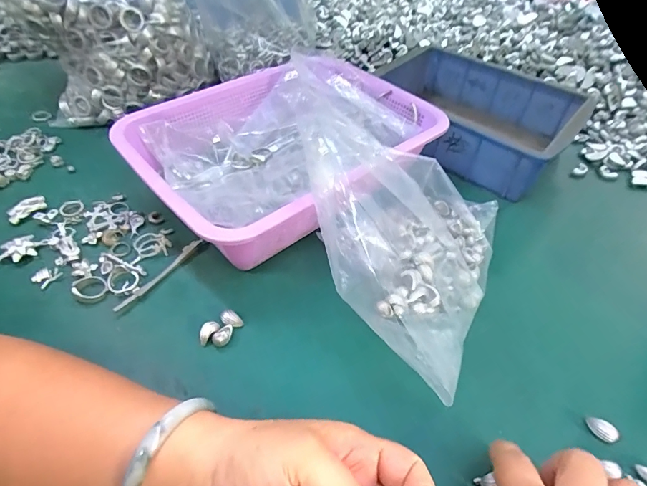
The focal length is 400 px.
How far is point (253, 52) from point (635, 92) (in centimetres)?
53.7

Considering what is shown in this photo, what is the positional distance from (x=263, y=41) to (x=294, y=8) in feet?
0.38

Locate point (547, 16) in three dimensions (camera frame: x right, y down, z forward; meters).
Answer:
(0.372, -0.374, 0.669)

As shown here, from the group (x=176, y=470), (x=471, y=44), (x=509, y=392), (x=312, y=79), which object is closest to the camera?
(x=176, y=470)

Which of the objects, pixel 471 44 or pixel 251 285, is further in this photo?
pixel 471 44

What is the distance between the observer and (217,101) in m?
0.46

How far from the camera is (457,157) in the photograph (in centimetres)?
48.1

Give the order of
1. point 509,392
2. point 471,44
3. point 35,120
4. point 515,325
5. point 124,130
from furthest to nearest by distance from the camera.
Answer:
point 471,44 → point 35,120 → point 124,130 → point 515,325 → point 509,392

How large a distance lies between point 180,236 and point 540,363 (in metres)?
0.35

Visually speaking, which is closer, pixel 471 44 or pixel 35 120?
pixel 35 120

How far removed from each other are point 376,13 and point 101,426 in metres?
0.83

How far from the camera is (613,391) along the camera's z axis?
12.50 inches

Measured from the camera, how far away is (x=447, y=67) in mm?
590

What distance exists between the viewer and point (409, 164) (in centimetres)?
39.0

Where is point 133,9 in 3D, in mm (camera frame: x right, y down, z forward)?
(-216, -264, 458)

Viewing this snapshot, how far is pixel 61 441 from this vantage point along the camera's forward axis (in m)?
0.22

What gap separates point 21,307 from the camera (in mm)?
349

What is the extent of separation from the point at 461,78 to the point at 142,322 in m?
0.53

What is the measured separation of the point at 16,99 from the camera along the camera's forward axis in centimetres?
57.1

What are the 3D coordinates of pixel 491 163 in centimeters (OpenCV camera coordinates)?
(19.0, -9.0, 45.7)

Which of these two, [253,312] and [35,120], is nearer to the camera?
[253,312]

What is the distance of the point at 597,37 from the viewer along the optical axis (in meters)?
0.60

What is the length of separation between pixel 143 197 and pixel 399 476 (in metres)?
0.37
